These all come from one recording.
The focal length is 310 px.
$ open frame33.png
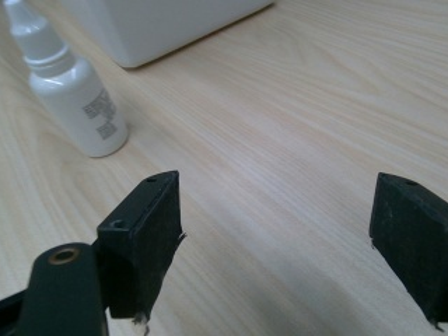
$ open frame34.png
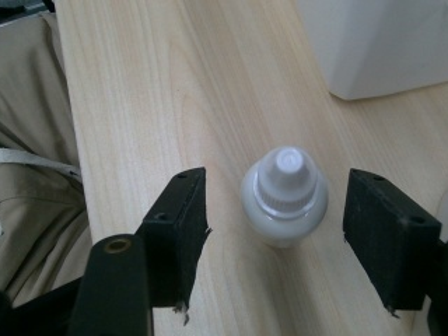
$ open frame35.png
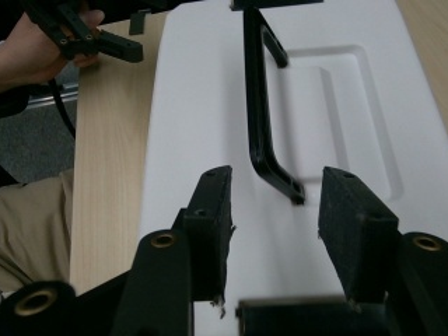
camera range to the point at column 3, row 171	57 centimeters.
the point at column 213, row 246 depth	7 centimeters.
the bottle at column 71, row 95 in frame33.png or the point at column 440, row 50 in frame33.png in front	The bottle at column 71, row 95 in frame33.png.
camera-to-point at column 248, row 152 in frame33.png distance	17 centimeters.
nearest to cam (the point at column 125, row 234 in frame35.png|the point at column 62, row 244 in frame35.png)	The point at column 125, row 234 in frame35.png.
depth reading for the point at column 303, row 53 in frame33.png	22 centimeters.
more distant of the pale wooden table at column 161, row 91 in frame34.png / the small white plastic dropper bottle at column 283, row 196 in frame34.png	The pale wooden table.
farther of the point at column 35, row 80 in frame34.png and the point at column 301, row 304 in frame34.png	The point at column 35, row 80 in frame34.png.
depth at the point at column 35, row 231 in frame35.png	42 centimeters.
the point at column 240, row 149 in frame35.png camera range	18 centimeters.
